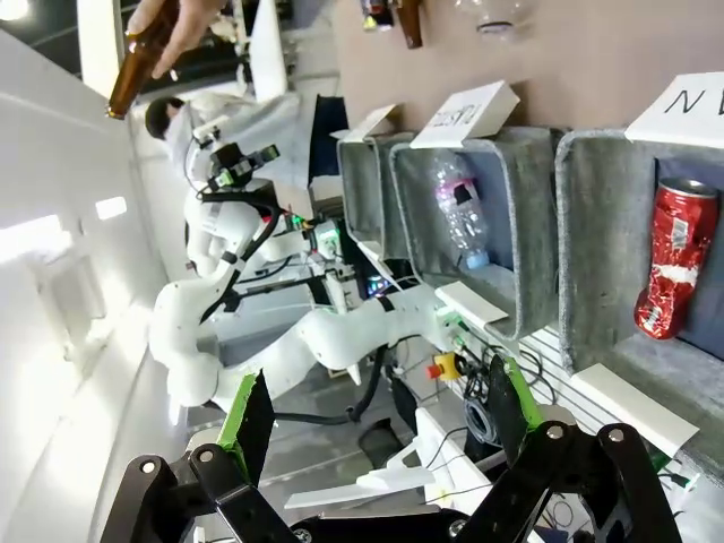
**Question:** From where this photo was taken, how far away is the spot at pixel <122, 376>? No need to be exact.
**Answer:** 292 centimetres.

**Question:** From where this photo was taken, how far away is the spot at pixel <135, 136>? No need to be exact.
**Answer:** 480 centimetres.

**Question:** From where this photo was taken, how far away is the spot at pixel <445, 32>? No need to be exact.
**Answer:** 52 centimetres.

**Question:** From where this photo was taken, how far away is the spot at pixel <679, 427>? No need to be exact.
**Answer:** 24 centimetres.

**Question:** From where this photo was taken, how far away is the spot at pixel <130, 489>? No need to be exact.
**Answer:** 8 centimetres.

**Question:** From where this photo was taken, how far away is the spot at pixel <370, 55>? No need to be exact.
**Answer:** 78 centimetres.

